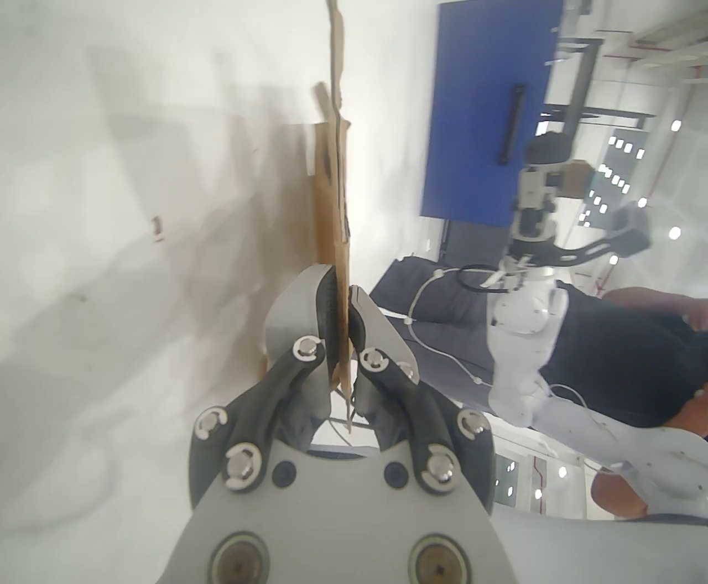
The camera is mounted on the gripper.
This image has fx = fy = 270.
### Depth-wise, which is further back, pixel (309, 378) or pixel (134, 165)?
pixel (134, 165)

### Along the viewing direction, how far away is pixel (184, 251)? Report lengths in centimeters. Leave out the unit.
13.8

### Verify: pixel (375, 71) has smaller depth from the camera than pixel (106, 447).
No

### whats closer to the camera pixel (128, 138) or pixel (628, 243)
pixel (128, 138)

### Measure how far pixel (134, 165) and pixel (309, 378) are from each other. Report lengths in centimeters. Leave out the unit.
11.6

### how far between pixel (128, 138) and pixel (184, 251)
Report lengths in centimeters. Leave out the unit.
5.5

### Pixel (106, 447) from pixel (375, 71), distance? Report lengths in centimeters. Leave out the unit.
37.2

